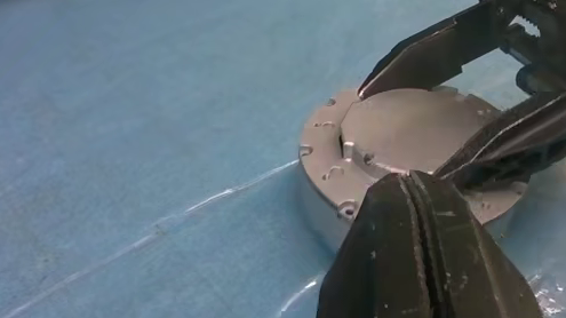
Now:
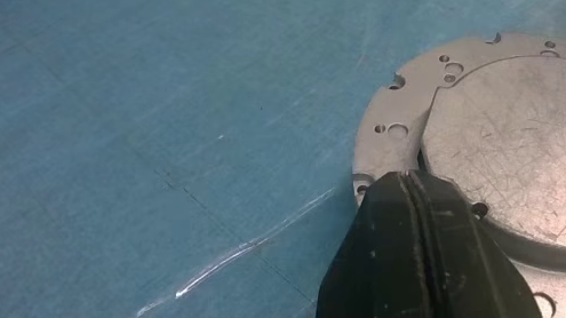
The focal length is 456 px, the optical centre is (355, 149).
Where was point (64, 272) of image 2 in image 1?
[110, 191]
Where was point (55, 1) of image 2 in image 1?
[110, 24]
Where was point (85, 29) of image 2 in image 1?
[131, 45]
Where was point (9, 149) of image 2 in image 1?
[76, 117]
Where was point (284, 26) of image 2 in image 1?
[271, 56]
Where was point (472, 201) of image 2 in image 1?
[363, 156]
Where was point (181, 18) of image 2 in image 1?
[199, 44]
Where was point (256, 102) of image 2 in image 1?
[246, 103]
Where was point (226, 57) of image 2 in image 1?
[229, 73]
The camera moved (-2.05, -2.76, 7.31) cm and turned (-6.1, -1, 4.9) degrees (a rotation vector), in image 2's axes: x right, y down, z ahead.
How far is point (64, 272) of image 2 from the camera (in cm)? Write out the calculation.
In image 1: (110, 191)
Lens distortion: small
Corrected for the turn = (110, 191) rotated by (6.1, 1, -4.9) degrees = (124, 162)
Shift in y = 162 - 272 = -110 px
Pixels from centre = 162 - 149 = 13 px
Depth = (focal length · move down - pixels from centre · move ahead) / shift = (456 · (-2.76) - 13 · 7.31) / (-110) = (-1258.56 - 95.03) / (-110) = -1353.59 / (-110) = 12.3 cm
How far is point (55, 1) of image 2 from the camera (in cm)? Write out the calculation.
In image 1: (110, 24)
Lens distortion: small
Corrected for the turn = (110, 24) rotated by (6.1, 1, -4.9) degrees = (100, -6)
Shift in x = 100 - 55 = 45 px
Pixels from centre = 100 - 355 = -255 px
Depth = (focal length · move right - pixels from centre · move ahead) / shift = (456 · (-2.05) - (-255) · 7.31) / 45 = (-934.8 - (-1864.05)) / 45 = 929.25 / 45 = 20.6 cm
